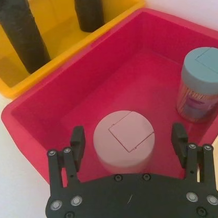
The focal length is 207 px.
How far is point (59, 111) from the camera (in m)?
0.26
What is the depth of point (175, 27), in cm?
27.8
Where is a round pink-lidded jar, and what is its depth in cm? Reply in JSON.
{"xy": [124, 149], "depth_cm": 15.8}
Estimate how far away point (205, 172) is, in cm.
13.1
